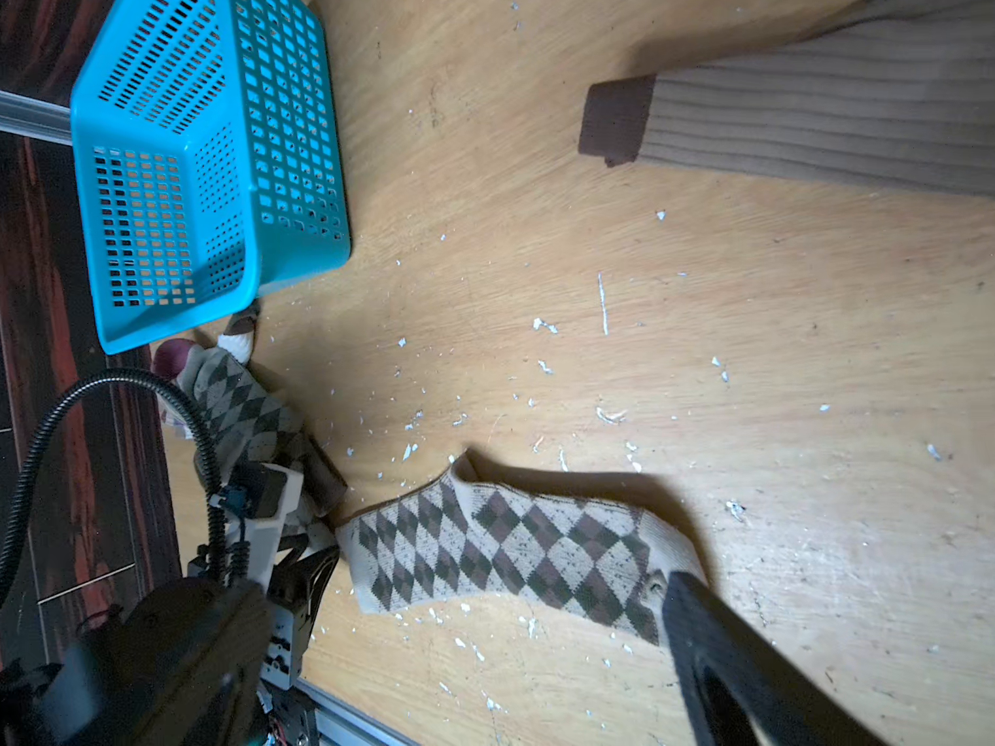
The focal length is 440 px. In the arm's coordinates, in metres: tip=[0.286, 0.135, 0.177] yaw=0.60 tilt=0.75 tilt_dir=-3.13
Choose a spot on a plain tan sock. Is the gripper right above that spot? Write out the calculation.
Plain tan sock: at (853, 118)
Where the gripper would land: (657, 435)
Gap right in the image ~ 0.068 m
Gap up in the image ~ 0.129 m
Image right, in the arm's axes = (cos(yaw), sin(yaw)) = (cos(0.60), sin(0.60)) = (0.825, 0.565)
Image up, in the arm's axes = (-sin(yaw), cos(yaw)) = (-0.565, 0.825)
Move = gap right * image right + gap up * image up = 0.068 * (0.825, 0.565) + 0.129 * (-0.565, 0.825) = (-0.017, 0.145) m
New position = tip + move = (0.286, 0.135) + (-0.017, 0.145) = (0.269, 0.280) m
Length of the move = sqrt((-0.017)**2 + 0.145**2) = 0.146 m
Lined up (within 0.02 m)? 0.146 >= 0.02, so no
